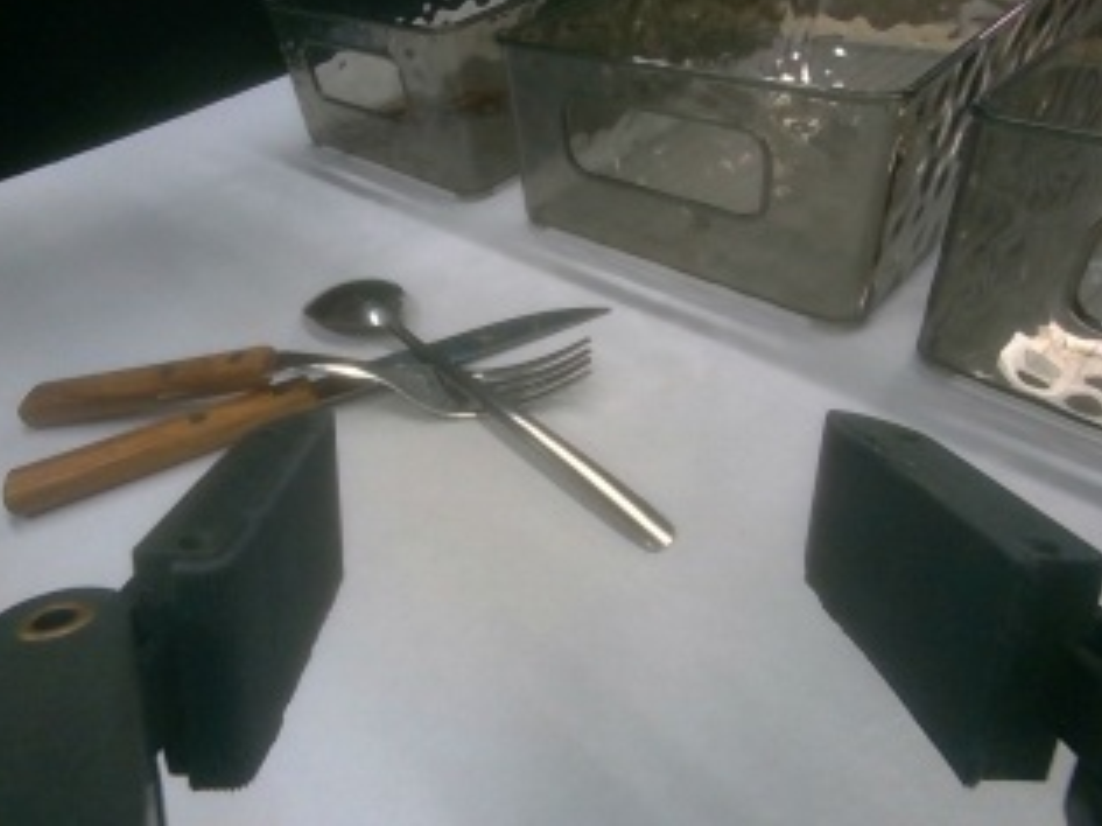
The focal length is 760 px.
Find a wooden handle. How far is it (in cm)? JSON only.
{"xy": [50, 484], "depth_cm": 22.9}
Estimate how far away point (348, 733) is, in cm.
16.7
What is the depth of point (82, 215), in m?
0.41
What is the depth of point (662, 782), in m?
0.15
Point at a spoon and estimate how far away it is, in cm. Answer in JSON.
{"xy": [362, 309], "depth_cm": 29.4}
